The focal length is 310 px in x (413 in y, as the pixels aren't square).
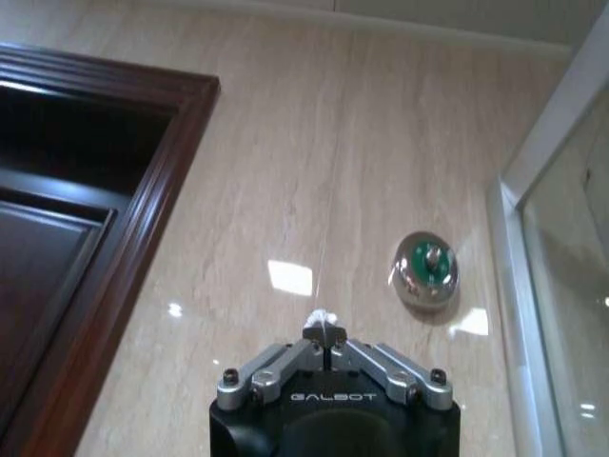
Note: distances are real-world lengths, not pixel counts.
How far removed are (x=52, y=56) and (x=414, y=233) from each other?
0.72 metres

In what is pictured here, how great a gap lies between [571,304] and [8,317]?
32.95 inches

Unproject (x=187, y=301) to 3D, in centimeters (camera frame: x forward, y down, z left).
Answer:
(41.8, 7.1, 16.6)

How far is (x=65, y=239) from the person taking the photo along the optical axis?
0.57 m

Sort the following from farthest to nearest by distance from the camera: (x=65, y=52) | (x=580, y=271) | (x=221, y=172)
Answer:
(x=65, y=52)
(x=221, y=172)
(x=580, y=271)

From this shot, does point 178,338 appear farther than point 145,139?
No

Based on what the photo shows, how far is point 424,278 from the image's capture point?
39.2cm

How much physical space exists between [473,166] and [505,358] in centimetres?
24.6

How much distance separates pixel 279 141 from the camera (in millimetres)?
538

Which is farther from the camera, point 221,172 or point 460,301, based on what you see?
point 221,172

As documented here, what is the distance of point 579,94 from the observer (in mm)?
328

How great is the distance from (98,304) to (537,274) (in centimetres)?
56.7

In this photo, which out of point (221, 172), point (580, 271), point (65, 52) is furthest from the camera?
point (65, 52)

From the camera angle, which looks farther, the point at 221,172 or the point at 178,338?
the point at 221,172

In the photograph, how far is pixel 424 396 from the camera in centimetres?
12.7

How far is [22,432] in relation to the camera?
436 mm

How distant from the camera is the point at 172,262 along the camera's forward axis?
0.44 m

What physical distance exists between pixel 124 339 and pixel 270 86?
41.2cm

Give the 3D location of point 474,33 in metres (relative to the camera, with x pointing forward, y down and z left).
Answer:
(0.647, -0.315, -0.348)

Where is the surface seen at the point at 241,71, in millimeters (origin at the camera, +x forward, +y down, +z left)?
(615, -242, 137)

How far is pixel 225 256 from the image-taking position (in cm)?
44.6

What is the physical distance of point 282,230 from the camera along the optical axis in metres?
0.46

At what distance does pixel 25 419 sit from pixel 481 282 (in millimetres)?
673
